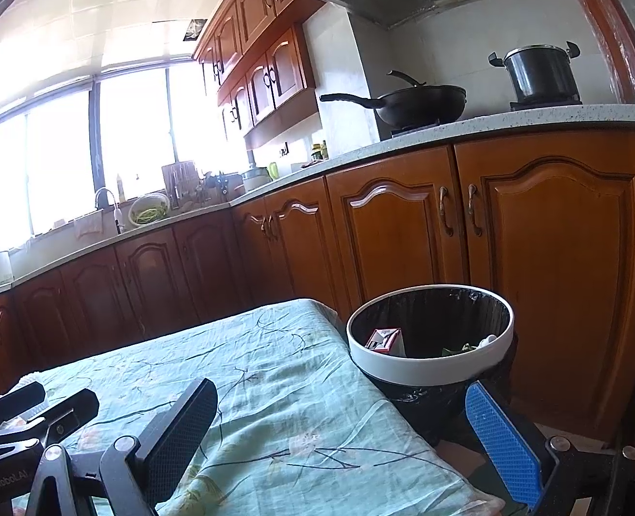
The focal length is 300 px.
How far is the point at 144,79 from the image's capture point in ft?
6.064

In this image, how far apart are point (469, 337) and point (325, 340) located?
0.201 metres

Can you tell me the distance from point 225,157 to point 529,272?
7.306ft

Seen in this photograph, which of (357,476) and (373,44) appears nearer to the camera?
(357,476)

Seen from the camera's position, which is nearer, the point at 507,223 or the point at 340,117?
the point at 507,223

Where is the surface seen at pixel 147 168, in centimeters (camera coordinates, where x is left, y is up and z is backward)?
(123.2, 67.9, -185.9)

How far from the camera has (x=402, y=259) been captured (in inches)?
30.16

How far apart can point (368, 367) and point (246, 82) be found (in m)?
1.960

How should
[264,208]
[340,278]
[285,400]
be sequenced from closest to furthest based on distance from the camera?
[285,400], [340,278], [264,208]

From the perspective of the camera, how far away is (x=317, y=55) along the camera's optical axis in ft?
3.886

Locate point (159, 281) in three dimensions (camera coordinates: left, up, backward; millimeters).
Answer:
(832, -102, -1420)

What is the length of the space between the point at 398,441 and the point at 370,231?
27.05 inches

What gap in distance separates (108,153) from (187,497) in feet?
7.808

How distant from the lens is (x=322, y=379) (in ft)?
0.950

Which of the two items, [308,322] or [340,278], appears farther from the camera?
[340,278]

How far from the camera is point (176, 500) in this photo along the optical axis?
14.2 cm

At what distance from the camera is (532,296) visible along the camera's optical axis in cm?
49.8

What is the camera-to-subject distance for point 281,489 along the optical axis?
0.527 feet

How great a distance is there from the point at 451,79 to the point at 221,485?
136.0 cm

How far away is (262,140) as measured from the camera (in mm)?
2125

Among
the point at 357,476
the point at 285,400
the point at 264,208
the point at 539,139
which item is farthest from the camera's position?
the point at 264,208

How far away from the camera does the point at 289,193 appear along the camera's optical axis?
1.119 meters

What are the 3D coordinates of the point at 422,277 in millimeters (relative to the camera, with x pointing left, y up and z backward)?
(-266, -45, -725)
